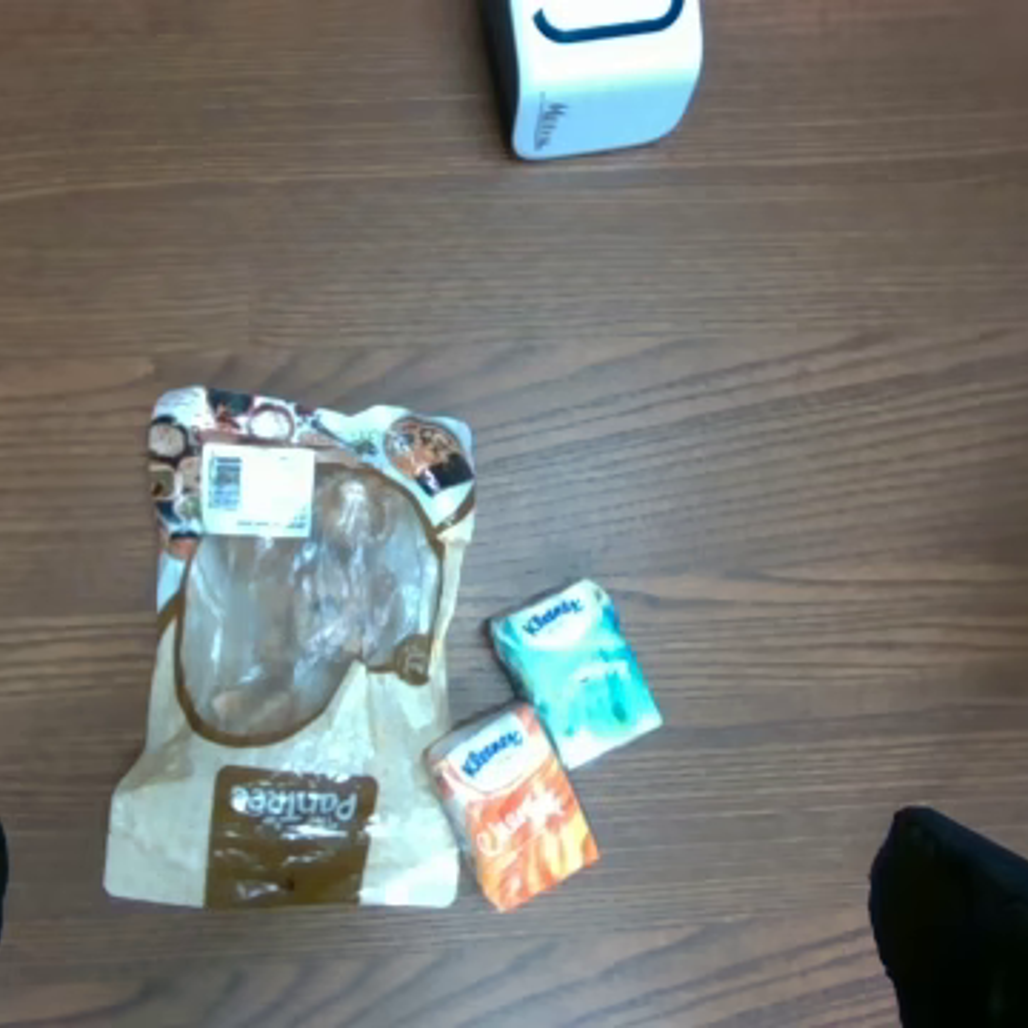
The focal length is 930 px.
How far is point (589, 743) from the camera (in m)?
0.412
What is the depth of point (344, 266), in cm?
46.1
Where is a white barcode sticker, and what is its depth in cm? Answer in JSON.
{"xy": [255, 475], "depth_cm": 41.0}
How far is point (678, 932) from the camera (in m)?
0.429
